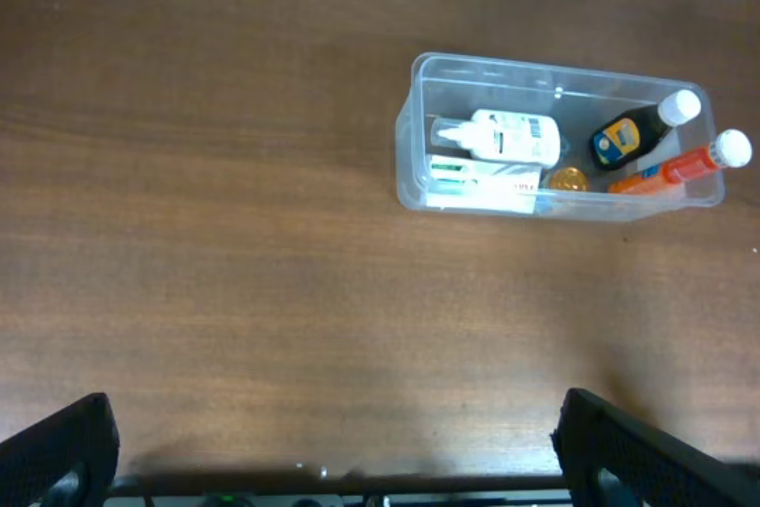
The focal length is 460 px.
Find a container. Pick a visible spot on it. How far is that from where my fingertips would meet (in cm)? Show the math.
Where the fingertips would meet: at (337, 416), depth ≈ 9.5 cm
Container: at (460, 83), depth ≈ 46.3 cm
Ahead = object depth − fingertip depth = 46.3 − 9.5 = 36.8 cm
Right of the fingertips ≈ 12.1 cm
Down from the fingertips ≈ -20.7 cm
Distance = √(ahead² + right² + down²) = √(36.8² + 12.1² + (-20.7)²) = 43.9 cm
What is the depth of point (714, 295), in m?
0.541
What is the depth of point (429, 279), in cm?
48.2
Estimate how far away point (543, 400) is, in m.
0.478
